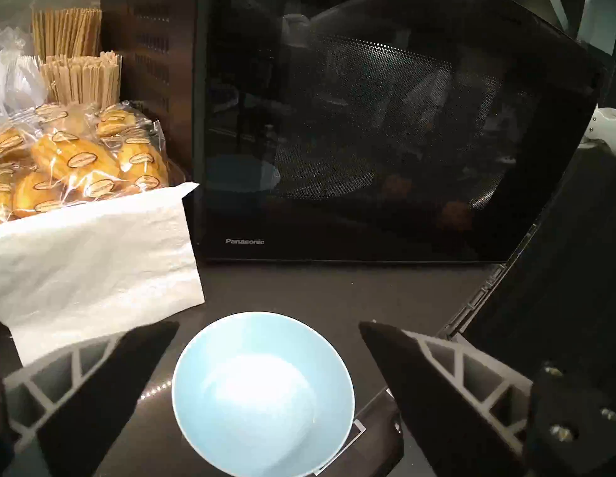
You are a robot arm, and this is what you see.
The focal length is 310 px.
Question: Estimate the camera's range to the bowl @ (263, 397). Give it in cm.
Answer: Somewhere near 22 cm.

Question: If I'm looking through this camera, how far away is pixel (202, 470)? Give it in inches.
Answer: I'd estimate 7 in.

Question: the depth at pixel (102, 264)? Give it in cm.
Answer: 21 cm or so.

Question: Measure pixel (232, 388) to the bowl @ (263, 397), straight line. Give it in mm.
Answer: My estimate is 25 mm.

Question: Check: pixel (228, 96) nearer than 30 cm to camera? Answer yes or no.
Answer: Yes.

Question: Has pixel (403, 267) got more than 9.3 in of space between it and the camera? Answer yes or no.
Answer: Yes.

